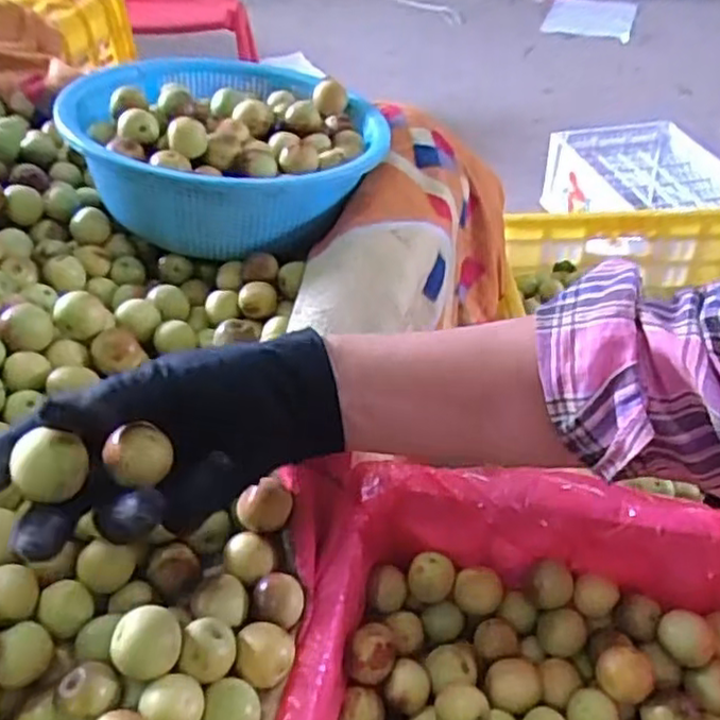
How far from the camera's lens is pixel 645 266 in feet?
3.122

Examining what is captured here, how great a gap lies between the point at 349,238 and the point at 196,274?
14.5 cm

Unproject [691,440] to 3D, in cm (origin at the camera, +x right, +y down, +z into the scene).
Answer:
(15.3, 3.7, 33.3)

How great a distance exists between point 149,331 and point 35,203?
0.551 ft

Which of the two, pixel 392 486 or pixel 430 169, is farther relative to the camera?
pixel 430 169

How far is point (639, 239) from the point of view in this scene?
925 millimetres

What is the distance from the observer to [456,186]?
66.4 centimetres

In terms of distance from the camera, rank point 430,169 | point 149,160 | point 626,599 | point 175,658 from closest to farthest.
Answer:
point 175,658, point 626,599, point 149,160, point 430,169

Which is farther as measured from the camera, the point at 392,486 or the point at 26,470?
the point at 392,486

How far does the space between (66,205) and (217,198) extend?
0.559ft

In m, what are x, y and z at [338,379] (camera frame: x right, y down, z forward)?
(-0.011, 0.010, 0.357)

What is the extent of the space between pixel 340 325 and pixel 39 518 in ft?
0.769

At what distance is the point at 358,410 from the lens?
357 millimetres

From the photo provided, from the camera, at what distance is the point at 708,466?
1.109ft

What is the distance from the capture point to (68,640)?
36.1 centimetres

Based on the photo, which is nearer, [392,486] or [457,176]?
[392,486]

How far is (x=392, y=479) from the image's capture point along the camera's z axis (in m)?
0.452

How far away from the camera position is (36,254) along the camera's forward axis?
55.9 cm

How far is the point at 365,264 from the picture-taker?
0.521m

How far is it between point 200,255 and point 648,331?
1.210ft

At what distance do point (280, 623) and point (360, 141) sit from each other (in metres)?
0.418

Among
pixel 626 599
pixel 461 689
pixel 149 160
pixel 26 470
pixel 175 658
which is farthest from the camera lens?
pixel 149 160

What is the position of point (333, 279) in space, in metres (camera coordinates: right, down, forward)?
(-0.018, -0.056, 0.508)
